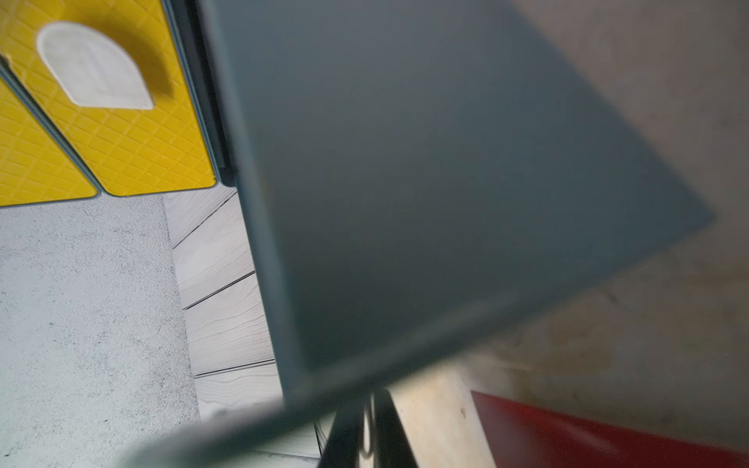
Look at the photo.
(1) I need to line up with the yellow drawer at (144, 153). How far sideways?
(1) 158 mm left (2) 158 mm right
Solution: 1
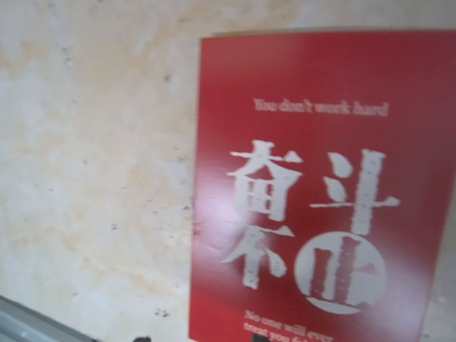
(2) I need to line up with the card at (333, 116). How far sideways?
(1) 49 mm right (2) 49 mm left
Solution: 1
